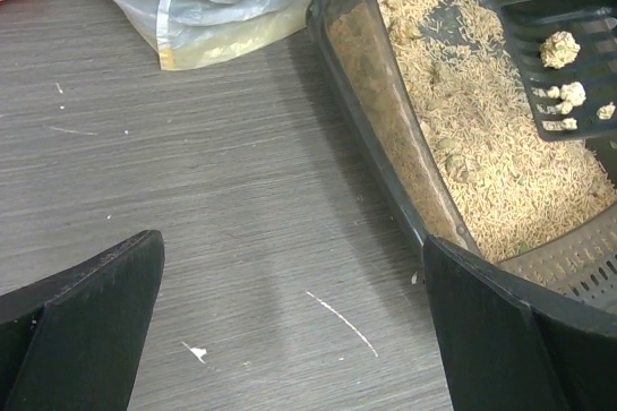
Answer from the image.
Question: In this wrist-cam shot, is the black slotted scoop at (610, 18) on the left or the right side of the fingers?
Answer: Right, I think.

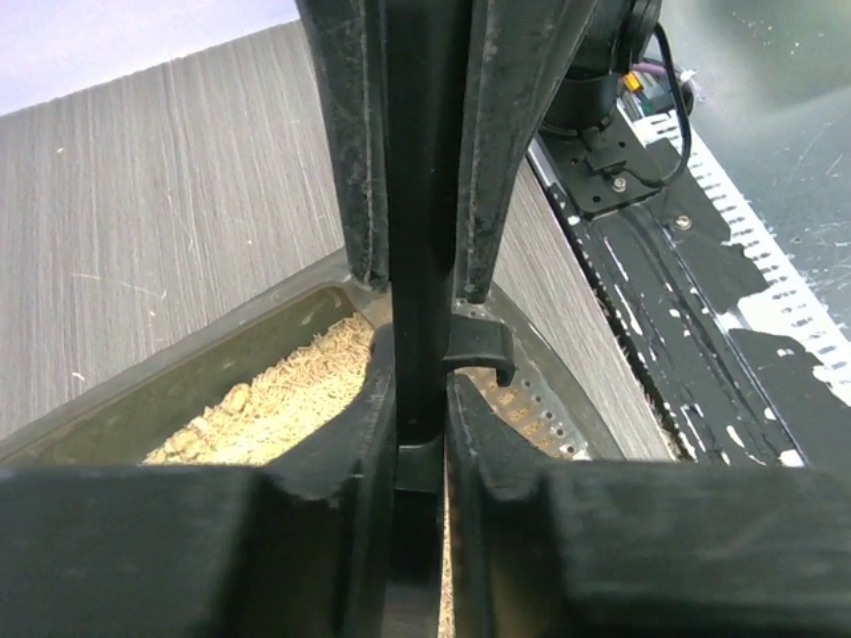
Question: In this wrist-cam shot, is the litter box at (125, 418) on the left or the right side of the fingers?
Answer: Left, I think.

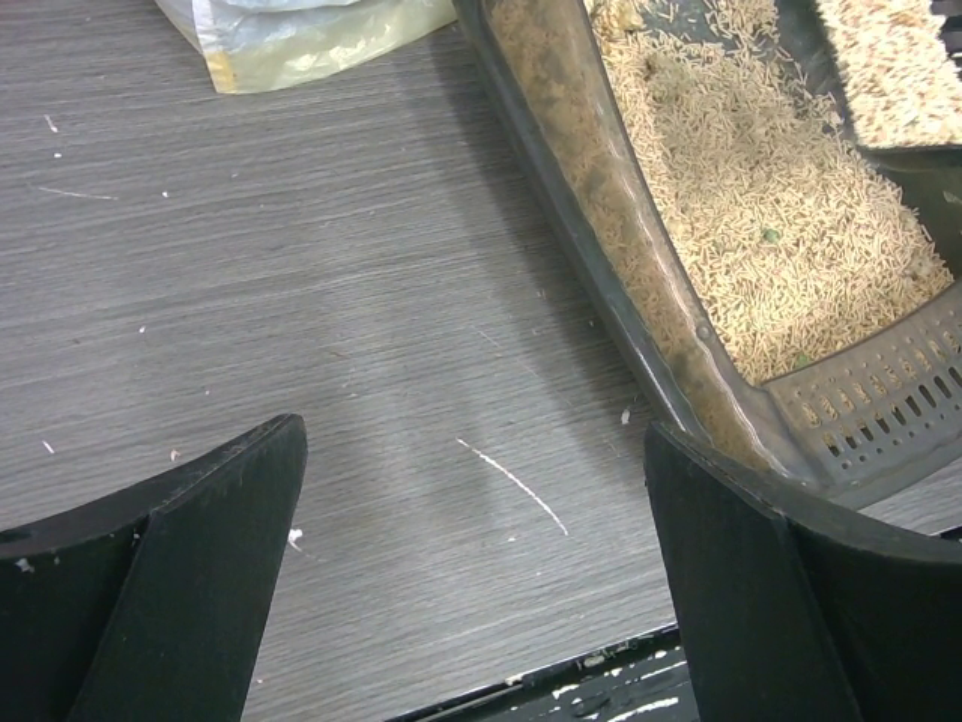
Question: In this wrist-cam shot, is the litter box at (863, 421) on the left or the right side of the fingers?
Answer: Right, I think.

